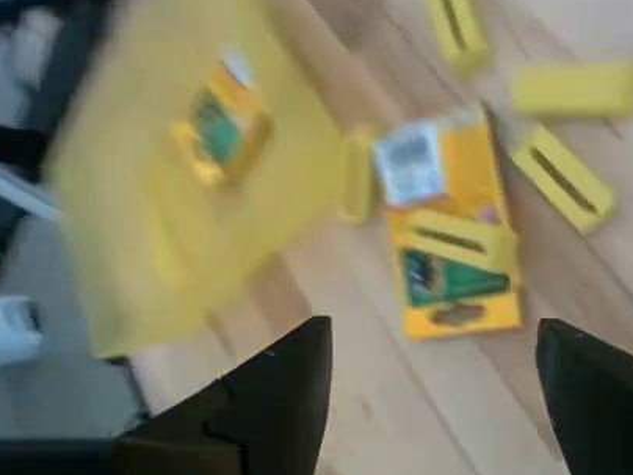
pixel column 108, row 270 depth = 552mm
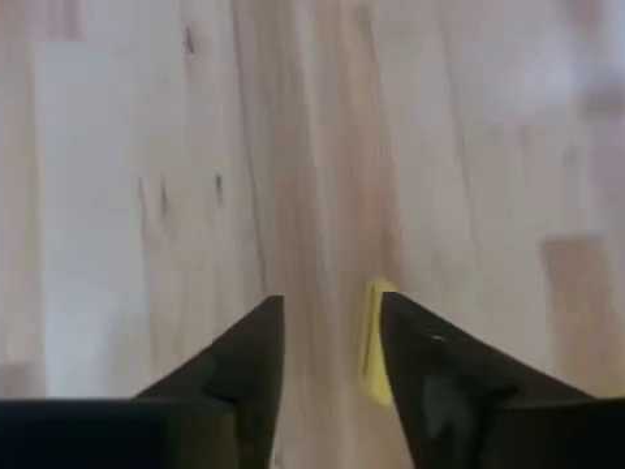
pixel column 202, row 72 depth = 215mm
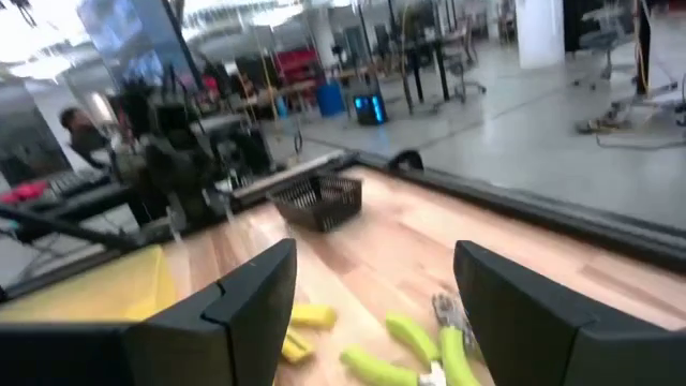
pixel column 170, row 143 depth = 517mm
